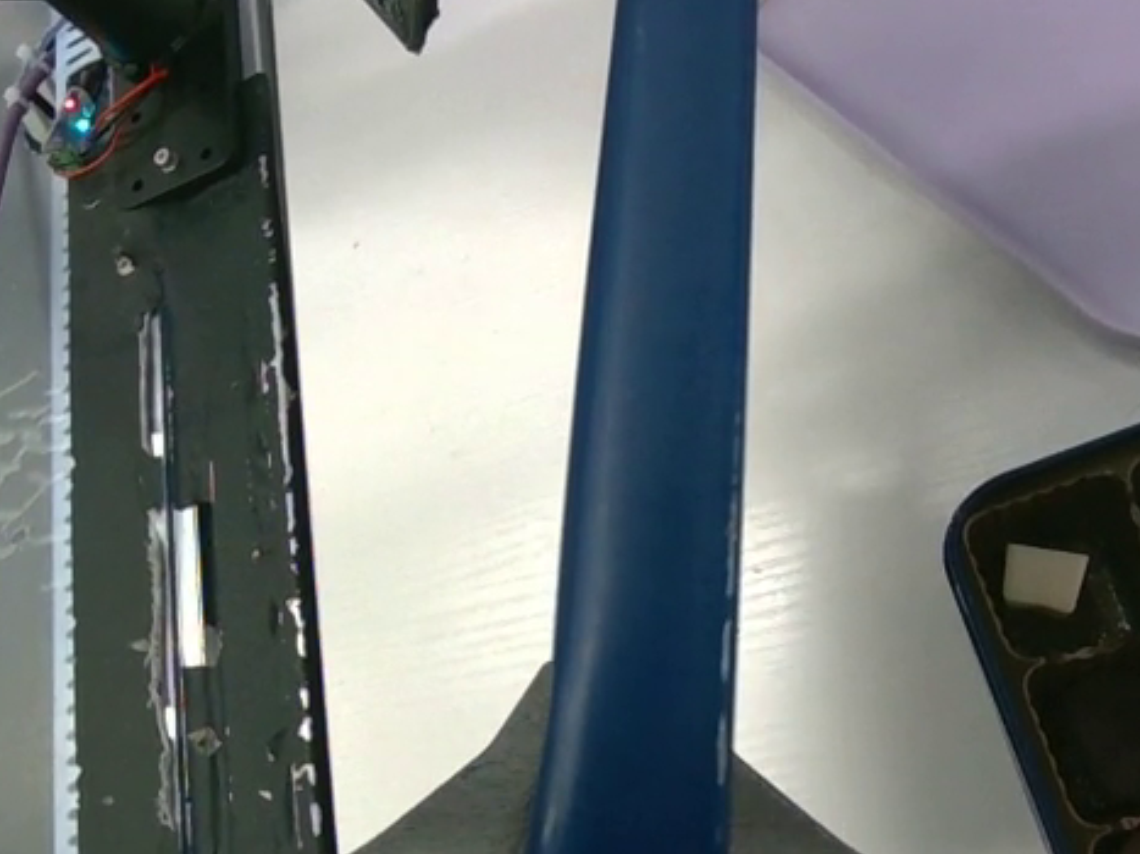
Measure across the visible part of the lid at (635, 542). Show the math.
Actual size ≈ 1.2 cm
Endpoints: (561, 540), (737, 547)
Size in the image = √((737 - 561)² + (547 - 540)²) = 176 px
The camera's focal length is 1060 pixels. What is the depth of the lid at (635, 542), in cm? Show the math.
Depth = focal length · actual size / size in the image = 1060 · 1.2 / 176 = 7.2 cm
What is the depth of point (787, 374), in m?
0.364
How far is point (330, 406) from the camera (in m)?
0.433
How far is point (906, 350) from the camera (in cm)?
35.1
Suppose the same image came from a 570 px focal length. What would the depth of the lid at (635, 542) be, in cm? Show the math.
Depth = focal length · actual size / size in the image = 570 · 1.2 / 176 = 3.9 cm
